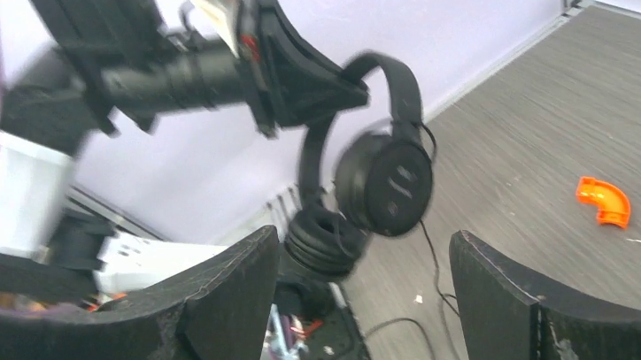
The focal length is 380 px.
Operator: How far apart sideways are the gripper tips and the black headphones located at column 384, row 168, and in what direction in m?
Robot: 0.012 m right
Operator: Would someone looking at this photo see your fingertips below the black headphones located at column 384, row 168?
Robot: yes
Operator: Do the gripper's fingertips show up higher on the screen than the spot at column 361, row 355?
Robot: yes
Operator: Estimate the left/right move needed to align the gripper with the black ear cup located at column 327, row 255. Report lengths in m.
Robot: 0.030 m left
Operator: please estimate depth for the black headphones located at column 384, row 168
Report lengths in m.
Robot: 0.242 m
